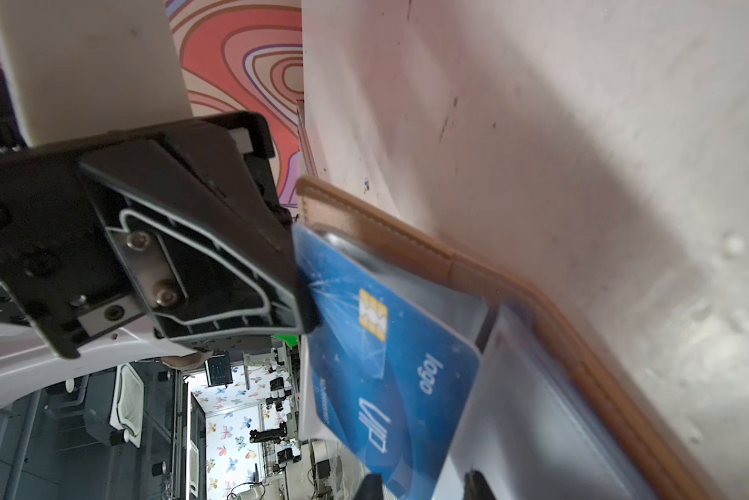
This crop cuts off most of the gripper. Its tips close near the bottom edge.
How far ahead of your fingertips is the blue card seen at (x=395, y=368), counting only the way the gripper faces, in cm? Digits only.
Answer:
1.5
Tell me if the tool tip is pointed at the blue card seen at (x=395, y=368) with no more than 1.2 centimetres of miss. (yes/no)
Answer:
No.
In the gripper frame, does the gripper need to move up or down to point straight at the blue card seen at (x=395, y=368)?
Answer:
up
